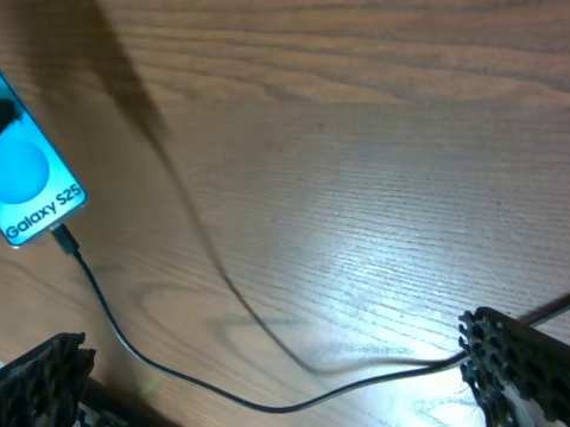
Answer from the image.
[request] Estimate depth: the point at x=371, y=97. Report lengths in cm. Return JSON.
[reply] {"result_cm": 26.1}
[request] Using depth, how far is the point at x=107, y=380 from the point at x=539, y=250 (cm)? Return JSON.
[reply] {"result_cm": 50.8}
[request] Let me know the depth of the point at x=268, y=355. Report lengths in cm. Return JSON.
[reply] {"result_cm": 35.7}
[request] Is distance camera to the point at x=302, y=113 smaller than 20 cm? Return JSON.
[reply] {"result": false}
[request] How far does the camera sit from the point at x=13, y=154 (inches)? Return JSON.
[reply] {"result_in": 10.9}
